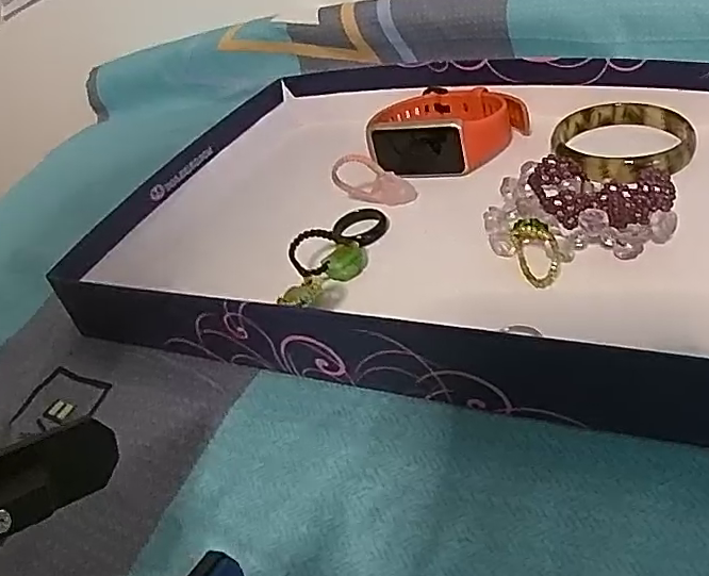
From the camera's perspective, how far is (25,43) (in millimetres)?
669

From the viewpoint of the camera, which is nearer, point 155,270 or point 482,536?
point 482,536

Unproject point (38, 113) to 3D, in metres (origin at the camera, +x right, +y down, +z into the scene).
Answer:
(-0.409, -0.226, 0.742)

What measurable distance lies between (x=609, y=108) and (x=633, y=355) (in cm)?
18.2

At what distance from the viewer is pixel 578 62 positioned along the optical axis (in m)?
0.278

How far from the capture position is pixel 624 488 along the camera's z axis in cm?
13.9

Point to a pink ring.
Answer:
(371,181)

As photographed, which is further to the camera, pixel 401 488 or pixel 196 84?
pixel 196 84

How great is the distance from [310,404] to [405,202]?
10.6cm

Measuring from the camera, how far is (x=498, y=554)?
0.137m

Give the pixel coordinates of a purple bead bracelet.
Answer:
(604,201)

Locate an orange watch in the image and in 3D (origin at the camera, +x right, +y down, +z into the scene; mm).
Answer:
(445, 129), at (35, -66, 263)

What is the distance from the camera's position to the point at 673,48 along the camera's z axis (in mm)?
314

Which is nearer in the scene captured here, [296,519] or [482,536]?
[482,536]

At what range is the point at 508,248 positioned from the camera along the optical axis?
22.2 centimetres

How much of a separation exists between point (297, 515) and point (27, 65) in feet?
2.422

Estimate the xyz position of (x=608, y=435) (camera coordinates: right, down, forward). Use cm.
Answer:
(6.3, 3.7, 15.2)

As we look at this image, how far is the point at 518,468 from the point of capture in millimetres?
154

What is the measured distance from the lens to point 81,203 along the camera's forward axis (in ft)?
1.356

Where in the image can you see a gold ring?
[534,262]

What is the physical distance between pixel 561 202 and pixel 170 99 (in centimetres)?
42.6

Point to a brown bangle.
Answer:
(624, 137)

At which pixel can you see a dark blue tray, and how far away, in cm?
[610, 400], 14.3 cm
